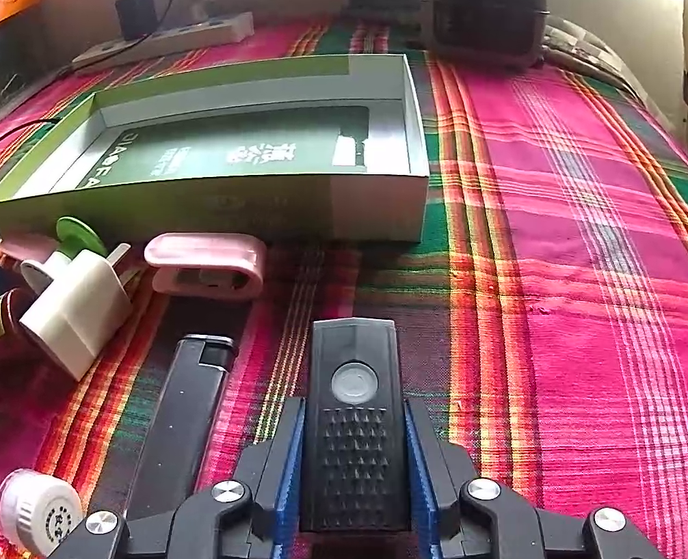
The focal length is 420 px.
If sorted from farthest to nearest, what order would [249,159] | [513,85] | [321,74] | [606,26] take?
[606,26] > [513,85] > [321,74] > [249,159]

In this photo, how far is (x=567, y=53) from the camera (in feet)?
1.206

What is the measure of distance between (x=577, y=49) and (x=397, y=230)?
1.272ft

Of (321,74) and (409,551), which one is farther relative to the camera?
(321,74)

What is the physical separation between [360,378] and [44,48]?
0.794m

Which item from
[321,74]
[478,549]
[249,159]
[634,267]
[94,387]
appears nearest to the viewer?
[478,549]

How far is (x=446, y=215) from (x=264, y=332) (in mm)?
99

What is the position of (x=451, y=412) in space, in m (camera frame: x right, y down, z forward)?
(0.034, 0.042, 0.127)

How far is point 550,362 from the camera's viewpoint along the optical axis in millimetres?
136

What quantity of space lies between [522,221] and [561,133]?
120 mm

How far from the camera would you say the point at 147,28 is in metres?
0.443

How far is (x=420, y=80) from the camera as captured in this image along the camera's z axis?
31.5 cm

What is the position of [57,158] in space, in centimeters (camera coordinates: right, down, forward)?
(-19.9, -8.7, 23.6)

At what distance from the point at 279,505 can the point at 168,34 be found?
54.6 centimetres

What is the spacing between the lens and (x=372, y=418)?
0.340 feet

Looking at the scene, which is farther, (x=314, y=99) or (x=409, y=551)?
(x=314, y=99)

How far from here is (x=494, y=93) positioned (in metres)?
0.299

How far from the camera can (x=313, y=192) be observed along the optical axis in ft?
0.536

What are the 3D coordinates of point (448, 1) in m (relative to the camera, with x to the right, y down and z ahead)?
(0.091, -0.249, 0.307)

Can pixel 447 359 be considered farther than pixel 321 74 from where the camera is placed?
No

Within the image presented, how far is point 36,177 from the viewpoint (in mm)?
217

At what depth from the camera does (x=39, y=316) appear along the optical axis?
0.119 meters
